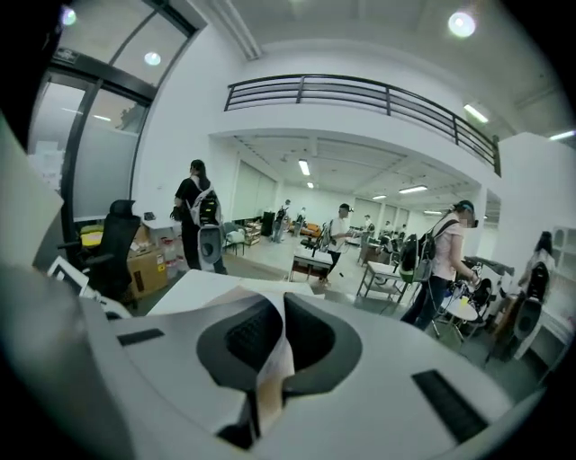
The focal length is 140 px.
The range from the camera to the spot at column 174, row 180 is 187 cm.
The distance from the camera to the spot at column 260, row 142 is 306 cm.
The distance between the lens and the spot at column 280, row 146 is 317 cm.
